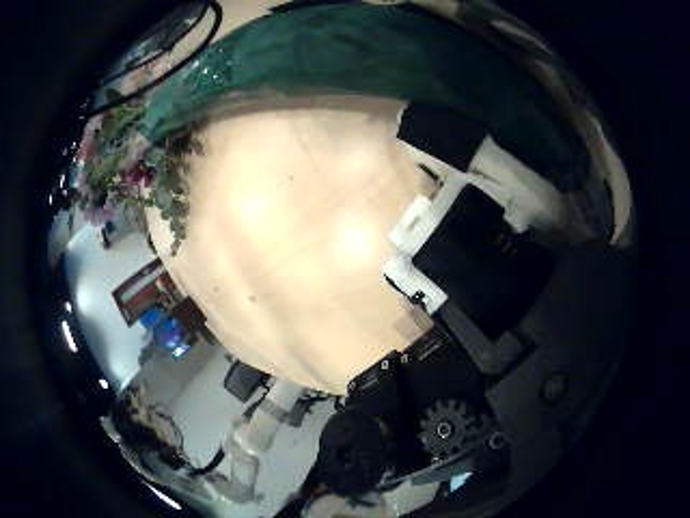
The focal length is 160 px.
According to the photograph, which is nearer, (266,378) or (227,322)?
(227,322)

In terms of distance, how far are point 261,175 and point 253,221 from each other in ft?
0.114

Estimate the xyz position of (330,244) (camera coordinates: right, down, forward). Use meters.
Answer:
(-0.005, -0.006, 0.090)

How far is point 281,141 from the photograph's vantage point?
0.231ft

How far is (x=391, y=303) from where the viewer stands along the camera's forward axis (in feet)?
0.304

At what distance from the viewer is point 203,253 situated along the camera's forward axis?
0.178 meters

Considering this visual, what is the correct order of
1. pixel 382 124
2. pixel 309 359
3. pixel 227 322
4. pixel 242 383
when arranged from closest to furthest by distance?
1. pixel 382 124
2. pixel 309 359
3. pixel 227 322
4. pixel 242 383

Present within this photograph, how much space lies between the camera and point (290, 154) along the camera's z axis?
73 millimetres

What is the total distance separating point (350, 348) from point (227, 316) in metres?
0.270

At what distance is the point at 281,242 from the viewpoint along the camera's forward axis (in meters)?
0.105

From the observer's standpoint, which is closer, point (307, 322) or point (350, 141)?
point (350, 141)

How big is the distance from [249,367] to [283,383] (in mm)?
2009

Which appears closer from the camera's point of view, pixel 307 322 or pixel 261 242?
pixel 261 242

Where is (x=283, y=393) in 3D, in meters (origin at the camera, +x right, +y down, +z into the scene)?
(-0.177, 0.438, 0.396)

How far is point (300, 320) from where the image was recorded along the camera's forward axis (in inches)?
5.72

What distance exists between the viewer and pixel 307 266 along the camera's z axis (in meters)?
0.106

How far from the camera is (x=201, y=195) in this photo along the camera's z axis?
0.398 ft

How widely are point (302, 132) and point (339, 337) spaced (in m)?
0.149

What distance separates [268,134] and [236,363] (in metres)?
2.650

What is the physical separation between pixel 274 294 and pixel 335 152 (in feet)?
0.413

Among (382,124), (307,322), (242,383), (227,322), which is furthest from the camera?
(242,383)

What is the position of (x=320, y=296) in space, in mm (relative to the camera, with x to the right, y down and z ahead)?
(-14, 30, 116)

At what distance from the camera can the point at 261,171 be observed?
84mm
